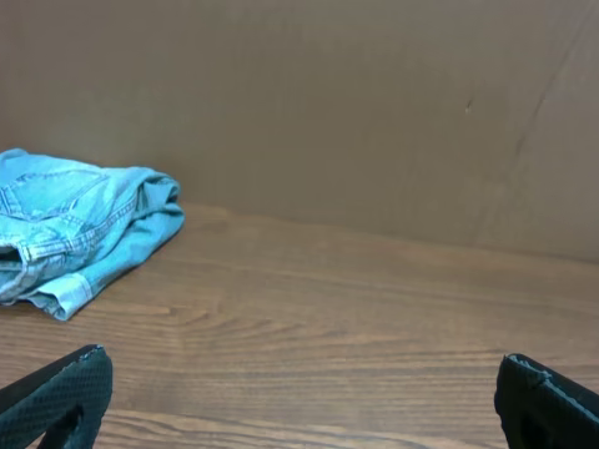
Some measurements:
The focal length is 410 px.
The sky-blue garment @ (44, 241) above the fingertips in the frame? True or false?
true
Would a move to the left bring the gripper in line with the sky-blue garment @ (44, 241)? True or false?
true
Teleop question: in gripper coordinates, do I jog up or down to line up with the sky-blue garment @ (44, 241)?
down
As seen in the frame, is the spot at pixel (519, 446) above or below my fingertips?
below
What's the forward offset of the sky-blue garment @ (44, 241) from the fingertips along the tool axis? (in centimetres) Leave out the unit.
24.6
